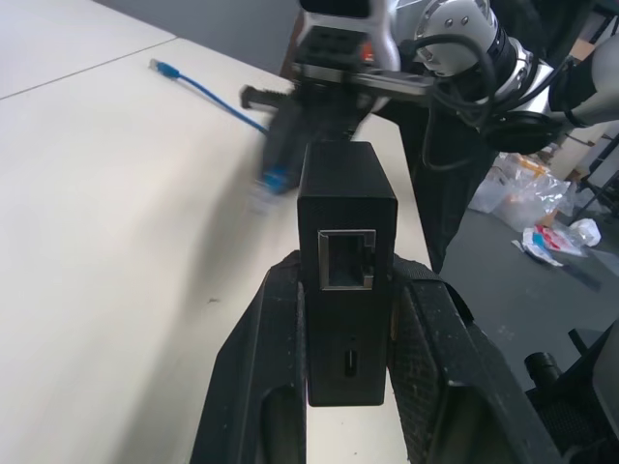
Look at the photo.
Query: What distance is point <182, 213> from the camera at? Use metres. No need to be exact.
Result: 0.29 metres
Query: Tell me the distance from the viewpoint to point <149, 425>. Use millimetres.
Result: 171 millimetres
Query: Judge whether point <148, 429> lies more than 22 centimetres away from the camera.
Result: Nope
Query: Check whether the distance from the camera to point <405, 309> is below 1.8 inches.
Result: Nope
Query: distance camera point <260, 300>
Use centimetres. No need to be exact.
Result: 8 centimetres
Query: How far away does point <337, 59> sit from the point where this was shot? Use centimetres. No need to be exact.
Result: 20 centimetres
